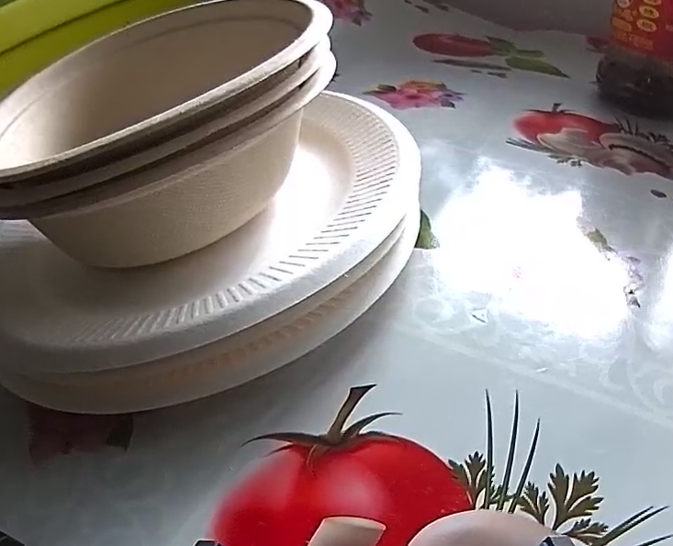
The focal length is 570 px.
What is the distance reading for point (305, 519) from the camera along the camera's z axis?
0.126 metres

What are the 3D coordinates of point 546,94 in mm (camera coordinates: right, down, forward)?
(132, -123, 340)

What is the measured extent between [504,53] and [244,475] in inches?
15.52

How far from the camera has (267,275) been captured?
0.533 feet

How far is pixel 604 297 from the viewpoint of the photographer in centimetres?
18.1

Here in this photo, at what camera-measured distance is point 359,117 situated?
0.233m

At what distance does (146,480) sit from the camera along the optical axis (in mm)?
139

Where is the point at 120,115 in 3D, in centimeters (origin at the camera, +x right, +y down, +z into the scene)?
(-9.1, -7.1, 22.3)

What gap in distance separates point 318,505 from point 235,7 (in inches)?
7.61

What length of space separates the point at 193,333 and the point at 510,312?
0.100 metres

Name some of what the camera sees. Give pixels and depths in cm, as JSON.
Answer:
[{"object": "red jar", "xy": [656, 27], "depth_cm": 28.2}]

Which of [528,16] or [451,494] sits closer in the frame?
[451,494]

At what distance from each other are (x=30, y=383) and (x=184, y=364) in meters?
0.054

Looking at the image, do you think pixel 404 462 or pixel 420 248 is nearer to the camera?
pixel 404 462

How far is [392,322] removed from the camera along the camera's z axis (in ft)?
0.581

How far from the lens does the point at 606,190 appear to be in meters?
0.238

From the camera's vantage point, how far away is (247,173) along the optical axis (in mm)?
166
